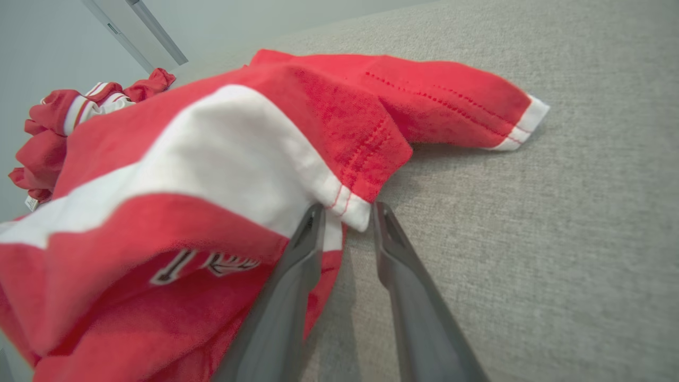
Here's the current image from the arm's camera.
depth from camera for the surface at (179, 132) 2.4 in
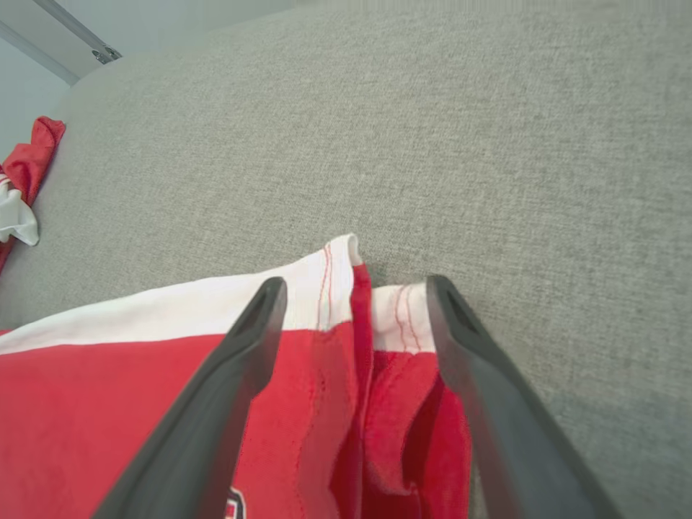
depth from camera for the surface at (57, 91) 31.4 in
